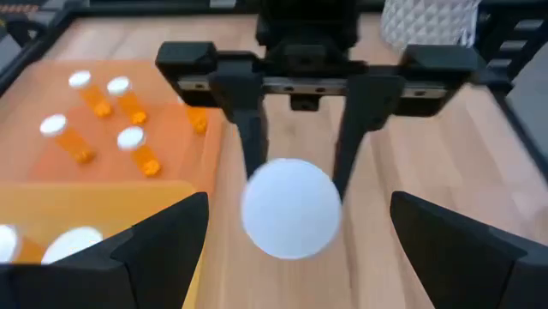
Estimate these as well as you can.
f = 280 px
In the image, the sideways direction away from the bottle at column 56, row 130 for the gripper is right.
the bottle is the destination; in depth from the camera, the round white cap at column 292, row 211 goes farther
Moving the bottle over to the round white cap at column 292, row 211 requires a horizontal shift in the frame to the right.
